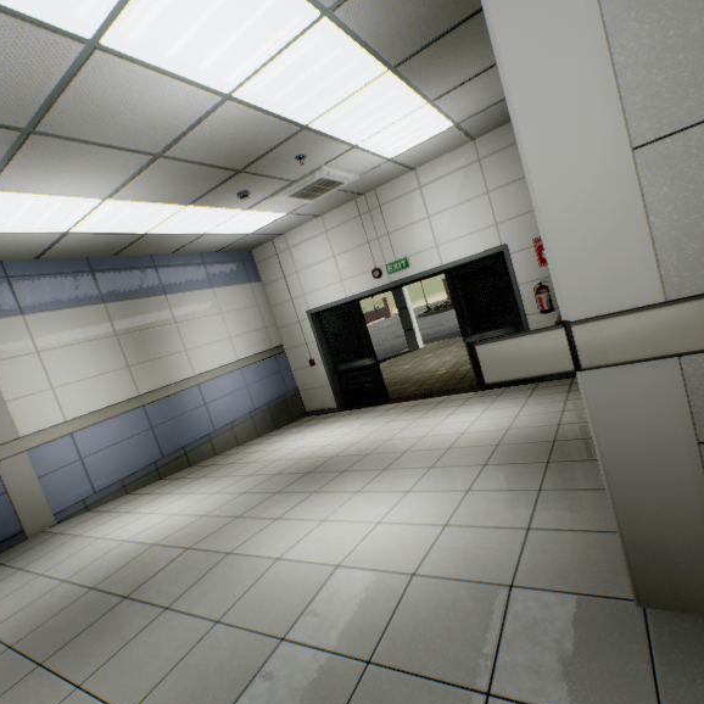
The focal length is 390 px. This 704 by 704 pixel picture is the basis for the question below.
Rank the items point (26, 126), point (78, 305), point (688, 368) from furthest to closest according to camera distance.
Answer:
point (78, 305)
point (26, 126)
point (688, 368)

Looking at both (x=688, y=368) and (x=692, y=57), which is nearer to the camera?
(x=692, y=57)

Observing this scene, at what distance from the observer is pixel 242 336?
26.0 feet

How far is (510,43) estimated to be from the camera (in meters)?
1.24

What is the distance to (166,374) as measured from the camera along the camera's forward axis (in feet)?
21.2

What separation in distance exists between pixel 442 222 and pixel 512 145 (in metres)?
1.44

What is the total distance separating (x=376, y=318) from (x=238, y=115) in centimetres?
3907

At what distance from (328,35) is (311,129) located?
1.32m

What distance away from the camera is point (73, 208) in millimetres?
4174

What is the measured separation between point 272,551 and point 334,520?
0.49 meters

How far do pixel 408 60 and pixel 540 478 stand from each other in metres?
3.55

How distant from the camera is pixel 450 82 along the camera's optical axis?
3.88m

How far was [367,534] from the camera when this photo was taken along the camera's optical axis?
2.61 m

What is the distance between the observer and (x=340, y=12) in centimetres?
255

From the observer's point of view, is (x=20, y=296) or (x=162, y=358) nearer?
(x=20, y=296)

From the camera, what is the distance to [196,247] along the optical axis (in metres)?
7.05

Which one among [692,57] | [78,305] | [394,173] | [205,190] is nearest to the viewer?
[692,57]

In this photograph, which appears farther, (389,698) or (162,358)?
(162,358)

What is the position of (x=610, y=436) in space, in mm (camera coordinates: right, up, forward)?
(932, -305, 1378)

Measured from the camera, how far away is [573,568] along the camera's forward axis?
5.83 ft

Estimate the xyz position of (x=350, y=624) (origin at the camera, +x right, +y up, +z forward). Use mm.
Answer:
(-8, -1293, 1859)

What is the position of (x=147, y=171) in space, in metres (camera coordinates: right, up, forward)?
(-1.99, 1.77, 3.85)

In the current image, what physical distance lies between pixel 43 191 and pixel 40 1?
2.19m
